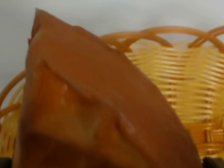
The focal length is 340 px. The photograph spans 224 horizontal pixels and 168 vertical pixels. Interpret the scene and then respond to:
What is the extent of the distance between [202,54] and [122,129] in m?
0.081

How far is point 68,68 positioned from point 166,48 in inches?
2.68

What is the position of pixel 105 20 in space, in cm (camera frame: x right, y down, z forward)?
(-0.4, -3.8, 20.2)

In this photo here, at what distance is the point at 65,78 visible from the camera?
0.109 meters

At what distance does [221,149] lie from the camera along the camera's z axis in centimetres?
19.2

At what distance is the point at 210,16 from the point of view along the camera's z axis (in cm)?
20.7

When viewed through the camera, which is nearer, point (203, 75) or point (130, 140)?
point (130, 140)

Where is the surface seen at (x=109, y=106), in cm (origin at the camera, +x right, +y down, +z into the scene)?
(-0.1, 0.7, 10.7)

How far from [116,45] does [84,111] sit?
2.21 inches

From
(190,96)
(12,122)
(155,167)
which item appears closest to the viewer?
(155,167)

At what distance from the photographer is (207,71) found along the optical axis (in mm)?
176

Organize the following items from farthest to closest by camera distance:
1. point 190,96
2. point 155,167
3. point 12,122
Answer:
point 190,96 → point 12,122 → point 155,167

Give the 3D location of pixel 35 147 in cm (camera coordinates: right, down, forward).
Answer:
(-2.5, 2.0, 10.6)

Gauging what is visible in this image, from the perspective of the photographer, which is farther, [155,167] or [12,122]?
[12,122]

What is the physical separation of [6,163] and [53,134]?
0.020 meters

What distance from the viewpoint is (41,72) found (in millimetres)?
109

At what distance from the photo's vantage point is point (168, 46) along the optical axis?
0.543 feet

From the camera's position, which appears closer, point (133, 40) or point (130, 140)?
point (130, 140)

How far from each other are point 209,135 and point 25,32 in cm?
12.1

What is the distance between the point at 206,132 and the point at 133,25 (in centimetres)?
7.5

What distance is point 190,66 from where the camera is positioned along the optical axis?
17.2 cm

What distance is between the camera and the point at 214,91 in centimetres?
18.5

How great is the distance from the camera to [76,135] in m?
0.106
